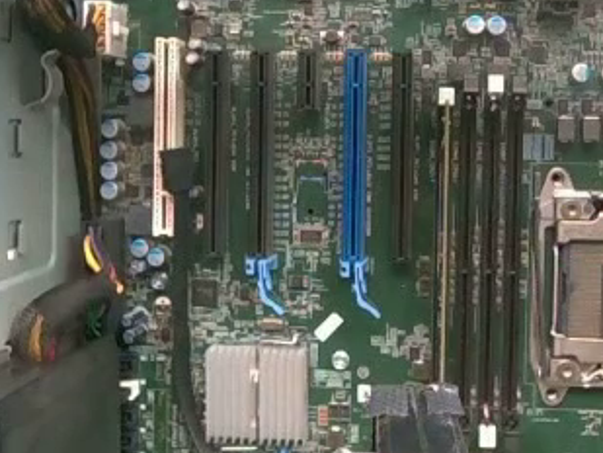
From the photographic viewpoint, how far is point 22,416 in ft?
0.859

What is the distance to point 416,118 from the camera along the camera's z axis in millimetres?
330

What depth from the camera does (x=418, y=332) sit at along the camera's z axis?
0.341 metres

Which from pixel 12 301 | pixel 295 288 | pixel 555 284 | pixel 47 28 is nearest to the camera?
pixel 47 28

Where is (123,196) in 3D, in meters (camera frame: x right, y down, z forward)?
(-0.079, -0.014, 0.354)

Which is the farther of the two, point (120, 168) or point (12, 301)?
point (120, 168)

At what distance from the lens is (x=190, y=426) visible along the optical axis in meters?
0.355

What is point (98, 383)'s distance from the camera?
0.319 m

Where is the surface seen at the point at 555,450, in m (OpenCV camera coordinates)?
(0.111, 0.098, 0.338)

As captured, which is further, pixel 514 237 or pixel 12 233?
pixel 514 237

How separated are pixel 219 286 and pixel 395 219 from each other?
85 millimetres

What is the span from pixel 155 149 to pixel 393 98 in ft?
0.342

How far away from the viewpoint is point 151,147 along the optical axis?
350 mm

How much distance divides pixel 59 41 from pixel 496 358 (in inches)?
8.67

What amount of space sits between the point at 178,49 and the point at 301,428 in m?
0.174

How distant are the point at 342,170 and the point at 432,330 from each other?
0.265ft

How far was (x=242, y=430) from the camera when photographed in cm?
34.9

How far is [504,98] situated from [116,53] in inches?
6.61

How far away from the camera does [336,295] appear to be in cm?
34.5

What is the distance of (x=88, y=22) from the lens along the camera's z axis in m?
0.316

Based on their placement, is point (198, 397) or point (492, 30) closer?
point (492, 30)

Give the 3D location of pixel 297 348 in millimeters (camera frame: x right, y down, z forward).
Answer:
(-1, 53, 346)

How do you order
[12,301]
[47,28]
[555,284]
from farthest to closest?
[555,284] → [12,301] → [47,28]
